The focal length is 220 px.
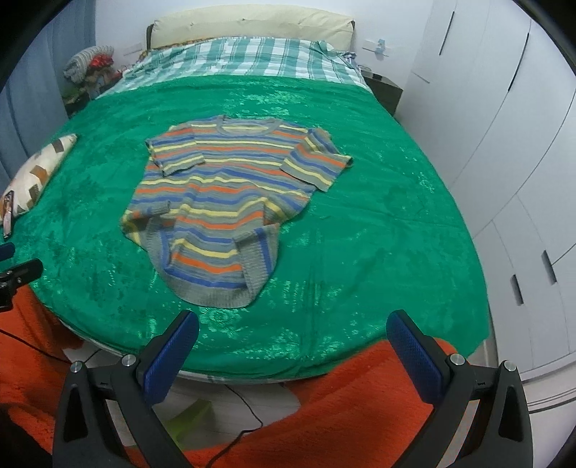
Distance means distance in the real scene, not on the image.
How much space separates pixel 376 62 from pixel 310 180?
1757 mm

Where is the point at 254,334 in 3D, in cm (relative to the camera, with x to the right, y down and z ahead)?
(-4.8, 12.3, 27.6)

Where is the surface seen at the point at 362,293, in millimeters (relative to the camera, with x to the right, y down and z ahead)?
(105, 74, 304)

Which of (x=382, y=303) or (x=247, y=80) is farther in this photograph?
(x=247, y=80)

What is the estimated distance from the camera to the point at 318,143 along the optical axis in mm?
458

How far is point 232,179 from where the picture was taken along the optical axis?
1.277 feet

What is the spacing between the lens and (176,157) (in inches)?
16.04

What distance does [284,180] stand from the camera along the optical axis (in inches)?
15.85

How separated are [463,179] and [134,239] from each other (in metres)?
1.405

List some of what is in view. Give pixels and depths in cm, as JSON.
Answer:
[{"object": "orange fleece", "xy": [342, 406], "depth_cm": 20.0}]

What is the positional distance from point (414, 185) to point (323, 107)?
412 mm

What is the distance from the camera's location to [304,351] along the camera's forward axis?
271mm

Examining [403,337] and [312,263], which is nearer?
[403,337]

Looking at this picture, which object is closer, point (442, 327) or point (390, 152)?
point (442, 327)

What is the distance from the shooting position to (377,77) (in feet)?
4.079

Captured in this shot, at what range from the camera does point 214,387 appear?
62.0 centimetres

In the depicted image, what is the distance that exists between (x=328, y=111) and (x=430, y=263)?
55.4cm

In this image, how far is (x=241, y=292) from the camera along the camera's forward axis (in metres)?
0.283
